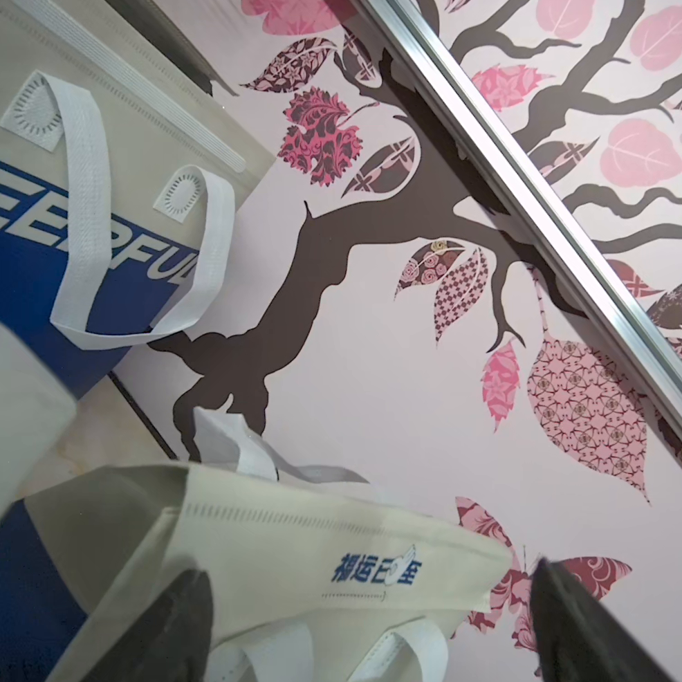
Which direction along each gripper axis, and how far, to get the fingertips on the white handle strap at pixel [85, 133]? left: 14.5 cm, then up: 6.4 cm, then forward: 18.5 cm
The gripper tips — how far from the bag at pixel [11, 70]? 24.5 cm
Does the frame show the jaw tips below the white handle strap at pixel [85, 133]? yes
